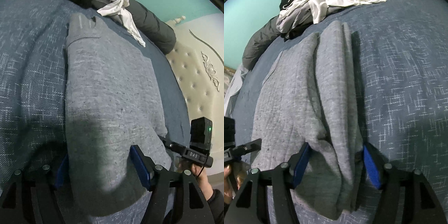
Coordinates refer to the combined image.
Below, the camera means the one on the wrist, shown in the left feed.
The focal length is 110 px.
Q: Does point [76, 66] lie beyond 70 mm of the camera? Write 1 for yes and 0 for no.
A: 1
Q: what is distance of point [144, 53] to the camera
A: 407 mm.
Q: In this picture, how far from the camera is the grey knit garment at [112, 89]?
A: 110 mm.
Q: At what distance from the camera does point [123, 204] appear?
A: 73 mm.
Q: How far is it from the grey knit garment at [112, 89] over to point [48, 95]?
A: 66 mm.
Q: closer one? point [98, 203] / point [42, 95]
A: Point [98, 203].
